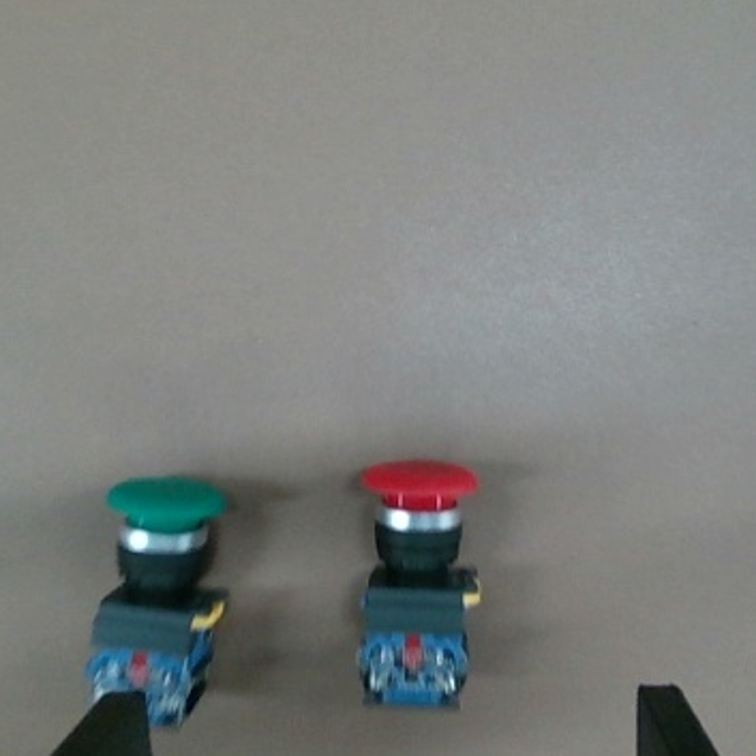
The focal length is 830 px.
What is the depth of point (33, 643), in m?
0.30
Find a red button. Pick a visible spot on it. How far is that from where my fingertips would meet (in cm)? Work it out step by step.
Where the fingertips would meet: pixel (393, 703), depth ~ 16.4 cm
Red button: pixel (416, 485), depth ~ 27.5 cm
Forward = object depth - fingertip depth = 27.5 - 16.4 = 11.1 cm
Right of the fingertips ~ 0.0 cm
Down from the fingertips ~ -3.2 cm
Total distance = sqrt(forward**2 + right**2 + down**2) = sqrt(11.1**2 + 0.0**2 + (-3.2)**2) = 11.6 cm
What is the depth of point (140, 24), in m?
0.29
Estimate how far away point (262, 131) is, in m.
0.29
